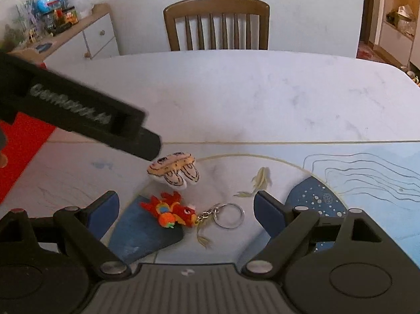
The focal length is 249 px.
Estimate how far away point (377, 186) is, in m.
0.22
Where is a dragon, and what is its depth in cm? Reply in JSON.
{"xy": [171, 210], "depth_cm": 23.1}
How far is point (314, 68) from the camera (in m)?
0.43
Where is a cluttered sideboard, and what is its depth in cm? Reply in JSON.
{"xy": [66, 24], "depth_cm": 87.2}
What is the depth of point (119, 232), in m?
0.23
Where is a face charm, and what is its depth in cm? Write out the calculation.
Position in the image: (173, 168)
Edges: (154, 179), (195, 165)
Apparent size = sqrt((195 - 154)^2 + (179 - 165)^2) = 43 px
Actual size ≈ 4.5 cm
Distance = focal length * actual size / apparent size = 249 * 4.5 / 43 = 26.1 cm
